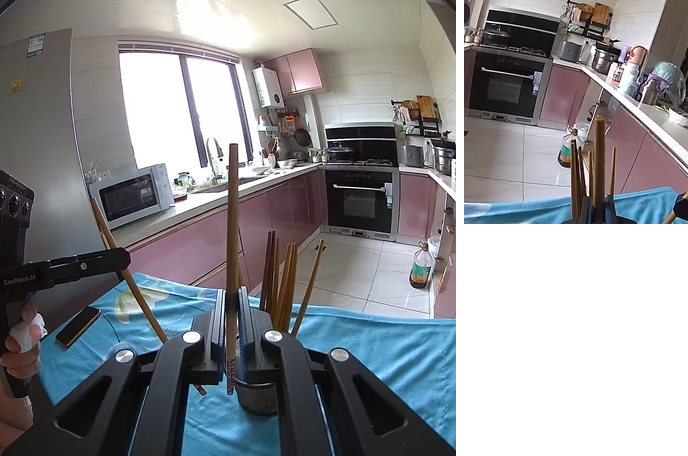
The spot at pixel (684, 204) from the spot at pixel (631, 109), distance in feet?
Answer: 3 feet
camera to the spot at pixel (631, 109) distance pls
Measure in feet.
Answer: 4 feet
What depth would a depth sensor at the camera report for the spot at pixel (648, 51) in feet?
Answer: 6 feet
